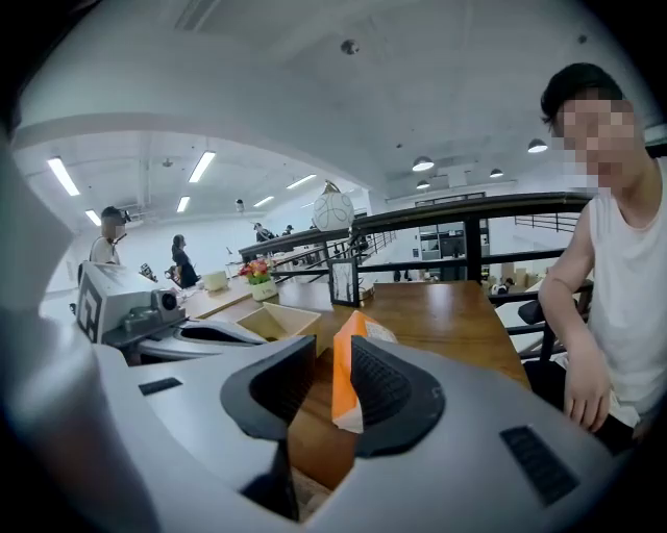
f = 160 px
Query: Compute the depth of the surface at (462,352) in camera coordinates. (Unit: cm) Return JSON.
Result: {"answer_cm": 20.3}
Query: What is the depth value of the surface at (239,153) in cm? Return JSON.
Result: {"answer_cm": 296.1}
Query: Need the camera-distance difference: the surface at (426,152) minus the surface at (366,304). (Unit: cm) Return JSON.
Result: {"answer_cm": 319.5}
Query: is the camera less than 110 cm away from the surface at (466,263)
Return JSON.
Result: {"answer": true}
Query: Which object, the surface at (314,192) or the surface at (305,314), has more distance to the camera? Return JSON.
Result: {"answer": "surface at (314,192)"}
Query: Any idea how far the surface at (462,352) is from the surface at (305,314) in cm? Return JSON.
Result: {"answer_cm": 31.0}
Query: Give me the direct distance from the surface at (239,153) to the surface at (466,263). (Unit: cm) Return JSON.
Result: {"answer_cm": 452.6}
